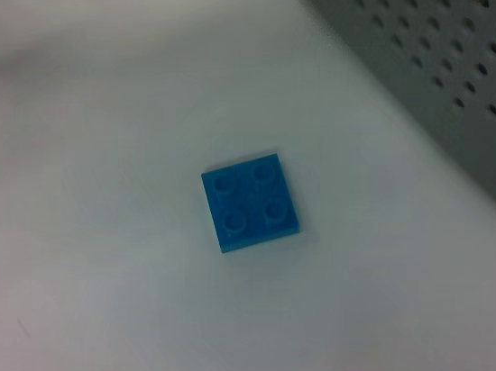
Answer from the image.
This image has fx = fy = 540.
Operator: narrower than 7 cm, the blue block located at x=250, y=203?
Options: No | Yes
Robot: Yes
